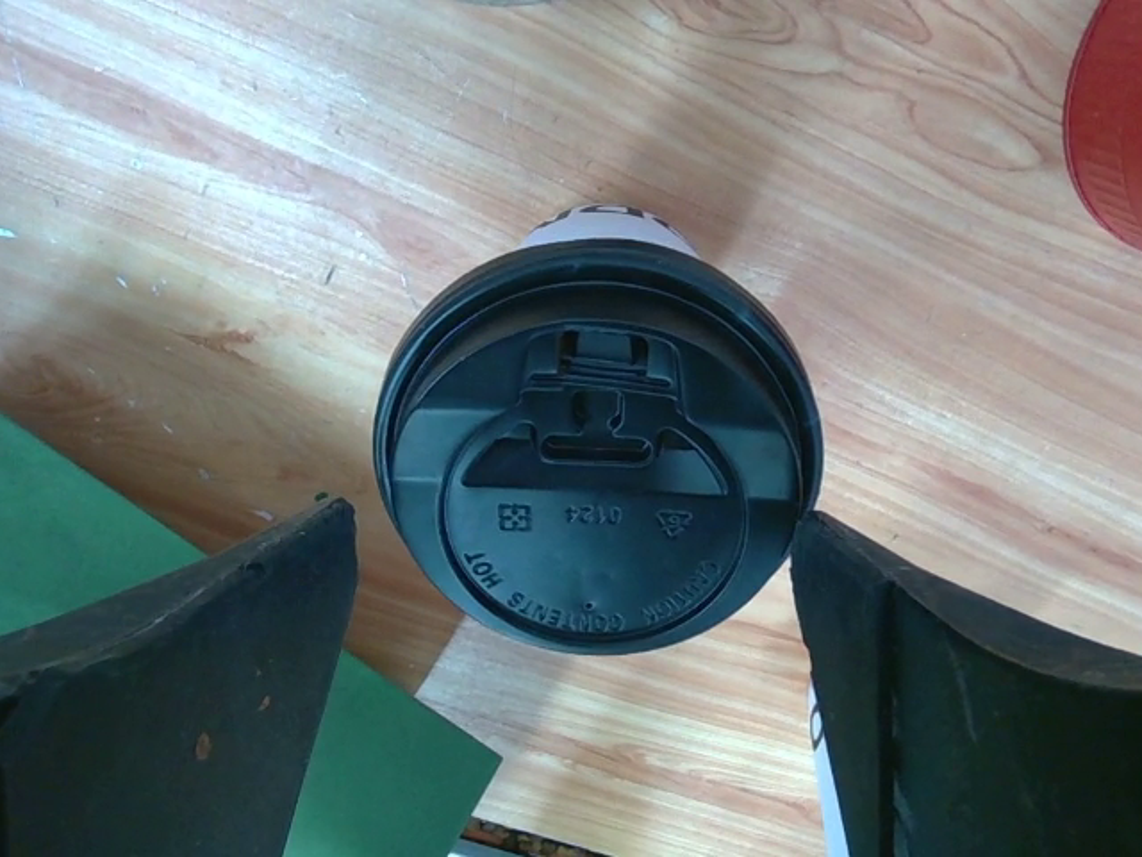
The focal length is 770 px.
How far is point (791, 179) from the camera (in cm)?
23.1
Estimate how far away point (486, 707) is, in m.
0.340
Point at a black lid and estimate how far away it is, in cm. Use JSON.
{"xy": [596, 420], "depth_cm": 13.6}
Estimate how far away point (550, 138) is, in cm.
22.7
